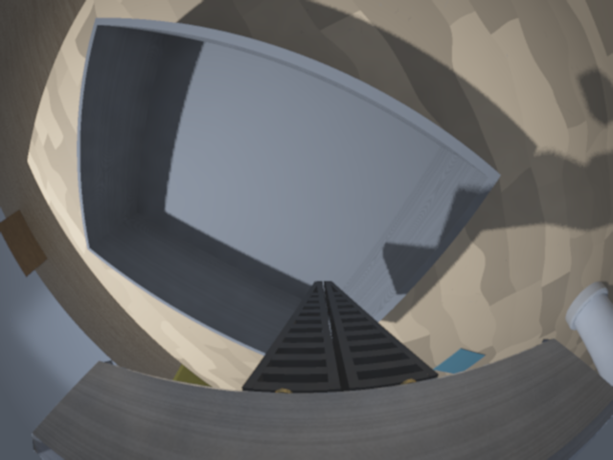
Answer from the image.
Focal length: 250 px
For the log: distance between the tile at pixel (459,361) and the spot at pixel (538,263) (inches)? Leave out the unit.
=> 7.7
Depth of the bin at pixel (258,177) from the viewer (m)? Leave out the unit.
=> 0.215
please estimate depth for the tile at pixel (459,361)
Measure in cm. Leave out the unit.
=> 29.9
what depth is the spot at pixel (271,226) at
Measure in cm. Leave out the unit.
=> 23.7
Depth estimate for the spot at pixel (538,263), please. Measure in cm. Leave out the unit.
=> 20.1
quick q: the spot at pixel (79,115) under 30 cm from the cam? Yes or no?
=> Yes
